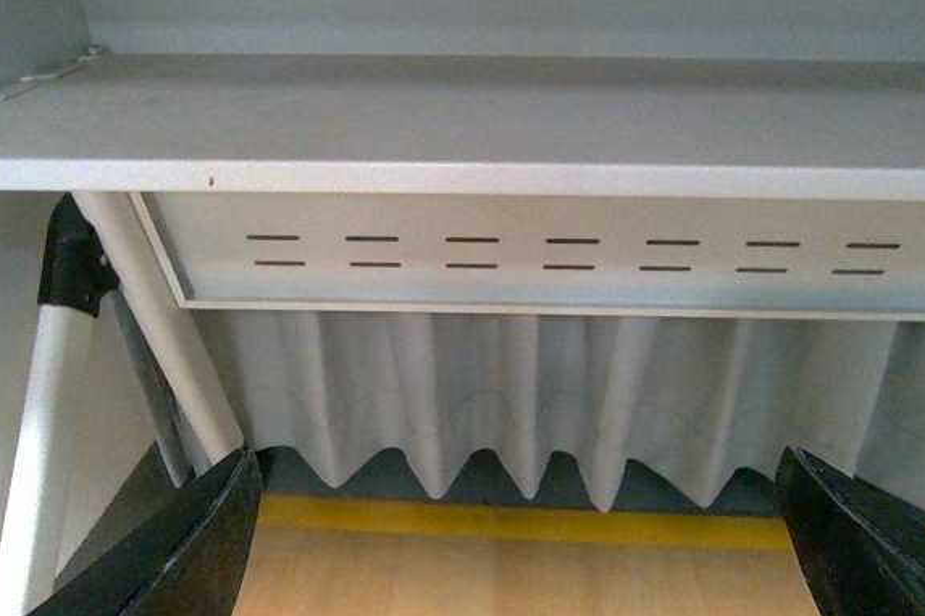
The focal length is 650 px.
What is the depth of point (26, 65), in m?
0.443
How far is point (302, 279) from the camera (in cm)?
62.6
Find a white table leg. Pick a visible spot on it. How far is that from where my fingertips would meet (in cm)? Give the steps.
Where the fingertips would meet: at (506, 454), depth ≈ 10.2 cm
White table leg: at (162, 328), depth ≈ 55.2 cm
Forward = object depth - fingertip depth = 55.2 - 10.2 = 45.0 cm
Right of the fingertips ≈ -25.7 cm
Down from the fingertips ≈ -1.3 cm
Straight-line distance = √(forward² + right² + down²) = √(45.0² + (-25.7)² + (-1.3)²) = 51.8 cm
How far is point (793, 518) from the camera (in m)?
0.095
